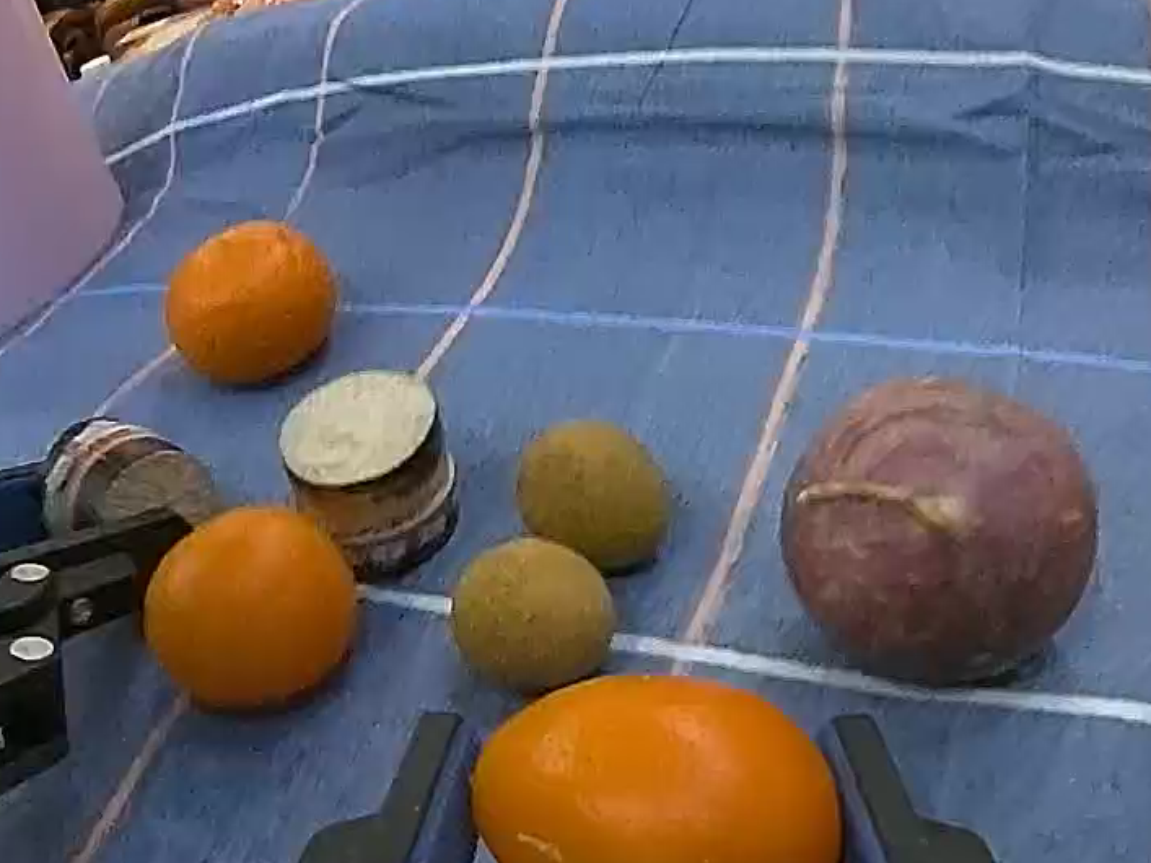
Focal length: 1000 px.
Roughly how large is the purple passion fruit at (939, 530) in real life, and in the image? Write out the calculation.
Real size ~ 4.6 cm
Edge pixels: (895, 680), (982, 388)
Size in the image = sqrt((982 - 895)**2 + (680 - 388)**2) = 305 px
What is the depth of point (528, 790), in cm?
10.0
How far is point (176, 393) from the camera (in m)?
0.252
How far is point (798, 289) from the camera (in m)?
0.241
